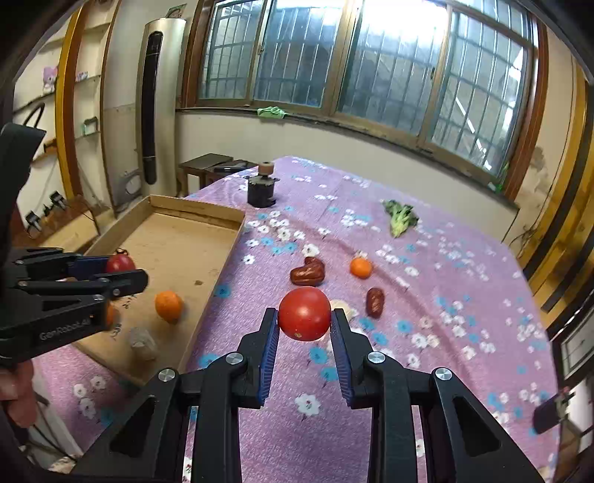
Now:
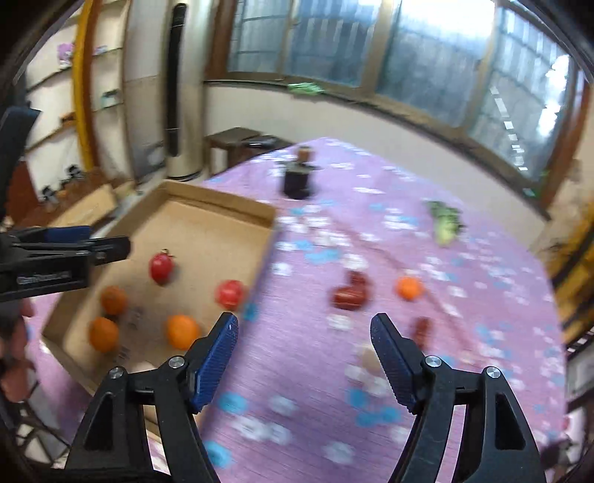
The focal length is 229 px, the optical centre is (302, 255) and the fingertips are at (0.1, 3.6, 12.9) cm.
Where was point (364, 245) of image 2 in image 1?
[322, 238]
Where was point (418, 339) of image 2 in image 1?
[372, 306]
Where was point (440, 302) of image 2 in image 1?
[393, 277]
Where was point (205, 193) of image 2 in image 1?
[184, 204]
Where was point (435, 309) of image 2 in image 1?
[390, 284]
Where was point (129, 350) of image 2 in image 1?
[121, 325]
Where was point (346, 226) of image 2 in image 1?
[305, 225]
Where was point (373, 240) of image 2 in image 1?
[330, 233]
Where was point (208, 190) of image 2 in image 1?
[186, 201]
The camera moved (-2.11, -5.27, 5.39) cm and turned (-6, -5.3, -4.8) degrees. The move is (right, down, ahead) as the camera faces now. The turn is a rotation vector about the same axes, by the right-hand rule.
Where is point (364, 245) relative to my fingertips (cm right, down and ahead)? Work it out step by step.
Match in image 1: (322, 238)
Lens distortion: small
Corrected for the turn = (322, 238) rotated by (6, 5.3, 4.8) degrees = (346, 216)
Shift in y = 216 - 245 = -29 px
Pixels from centre = 216 - 255 = -39 px
Depth = (focal length * move down - pixels from centre * move ahead) / shift = (229 * (-5.27) - (-39) * 5.39) / (-29) = (-1206.83 - (-210.21)) / (-29) = -996.62 / (-29) = 34.4 cm
Right of the camera ~ 9.6 cm
Down from the camera ~ -1.6 cm
From the fingertips = (right, down, depth) - fingertips = (9.6, -1.6, 34.4) - (0.1, 3.6, 12.9) = (9.5, -5.2, 21.5) cm
Between the fingers? no
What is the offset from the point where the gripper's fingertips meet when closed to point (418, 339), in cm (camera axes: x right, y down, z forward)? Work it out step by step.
Match in image 1: (372, 306)
Lens distortion: too large to triangulate
Depth ~ 22.6 cm
Right of the camera ~ 13.3 cm
Down from the camera ~ 9.6 cm
From the fingertips = (right, down, depth) - fingertips = (13.3, 9.6, 22.6) - (0.1, 3.6, 12.9) = (13.2, 6.0, 9.7) cm
Between the fingers? no
